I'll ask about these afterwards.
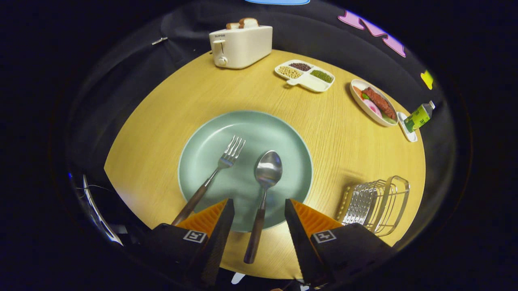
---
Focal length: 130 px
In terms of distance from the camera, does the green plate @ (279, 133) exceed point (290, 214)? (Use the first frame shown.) Yes.
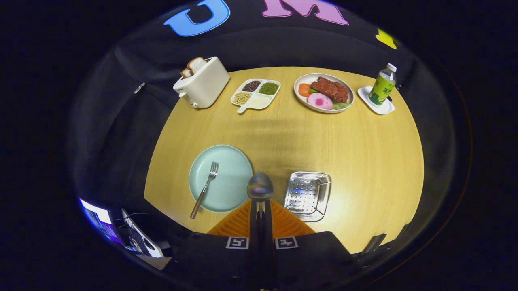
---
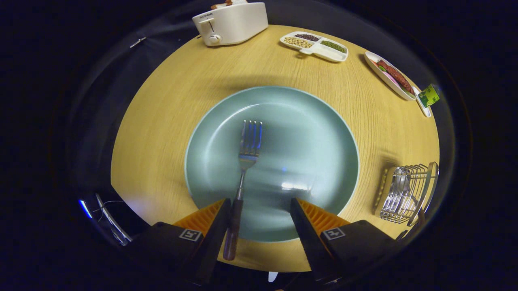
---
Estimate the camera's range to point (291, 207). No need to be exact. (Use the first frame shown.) I'd say 12 cm.
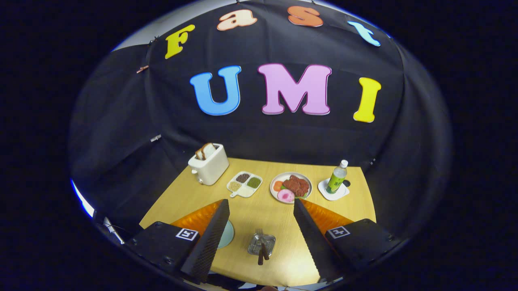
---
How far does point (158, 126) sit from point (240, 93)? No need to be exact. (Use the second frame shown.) My estimate is 86 cm.
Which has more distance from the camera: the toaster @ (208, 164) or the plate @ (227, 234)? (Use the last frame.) It's the toaster.
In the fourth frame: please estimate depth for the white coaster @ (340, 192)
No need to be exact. I'd say 52 cm.
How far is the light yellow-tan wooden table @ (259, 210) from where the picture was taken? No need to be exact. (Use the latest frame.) Estimated at 52 cm.
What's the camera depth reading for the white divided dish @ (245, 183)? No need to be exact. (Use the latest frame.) About 66 cm.
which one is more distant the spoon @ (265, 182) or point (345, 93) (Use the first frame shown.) Point (345, 93) sits farther back.
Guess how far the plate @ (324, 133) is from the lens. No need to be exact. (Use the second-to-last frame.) Roughly 15 cm.
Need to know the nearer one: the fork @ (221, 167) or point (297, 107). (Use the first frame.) The nearer one is the fork @ (221, 167).
